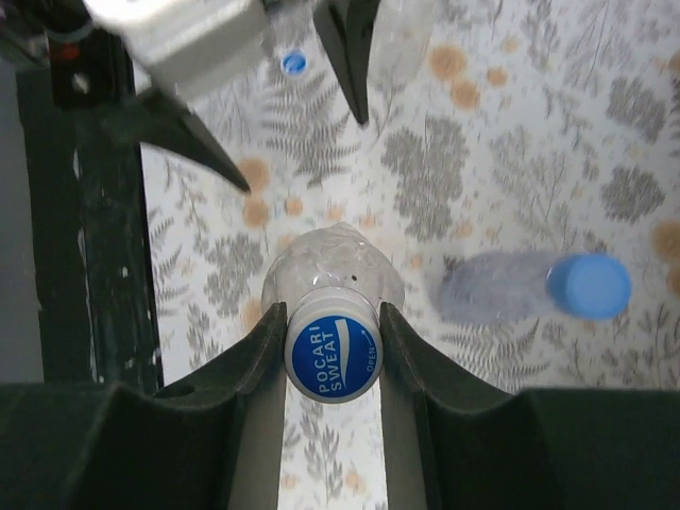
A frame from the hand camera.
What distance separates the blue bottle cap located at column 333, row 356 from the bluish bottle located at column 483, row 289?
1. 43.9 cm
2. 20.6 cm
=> 2.
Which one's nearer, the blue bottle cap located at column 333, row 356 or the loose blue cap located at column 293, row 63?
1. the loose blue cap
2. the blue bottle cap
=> 2.
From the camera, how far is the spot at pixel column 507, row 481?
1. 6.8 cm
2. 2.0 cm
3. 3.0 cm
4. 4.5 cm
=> 4.
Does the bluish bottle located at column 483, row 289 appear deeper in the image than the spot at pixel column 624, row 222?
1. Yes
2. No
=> 2.
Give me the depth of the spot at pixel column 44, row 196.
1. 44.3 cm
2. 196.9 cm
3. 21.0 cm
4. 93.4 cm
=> 1.
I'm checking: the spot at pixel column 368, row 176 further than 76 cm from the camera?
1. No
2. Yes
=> 1.
